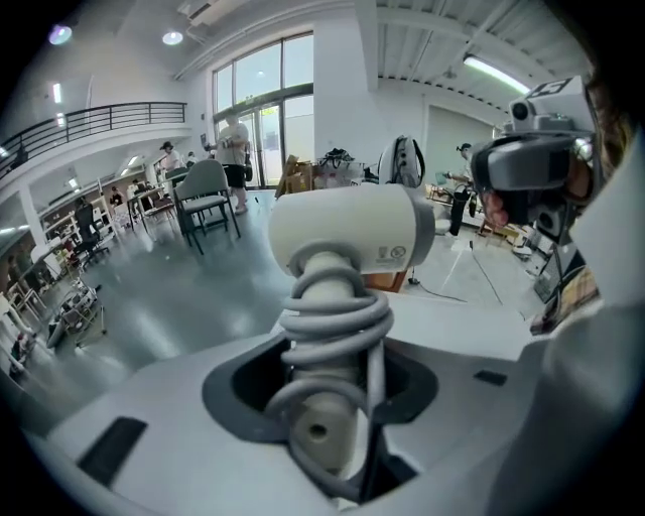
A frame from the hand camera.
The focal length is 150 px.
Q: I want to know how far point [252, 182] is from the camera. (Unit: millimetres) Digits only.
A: 3991
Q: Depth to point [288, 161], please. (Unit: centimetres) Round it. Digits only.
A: 275
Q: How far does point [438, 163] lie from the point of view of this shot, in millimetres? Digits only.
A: 2169
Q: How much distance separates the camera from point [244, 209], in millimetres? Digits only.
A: 2208
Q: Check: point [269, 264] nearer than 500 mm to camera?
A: no
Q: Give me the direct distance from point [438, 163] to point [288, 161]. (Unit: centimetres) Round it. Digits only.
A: 297
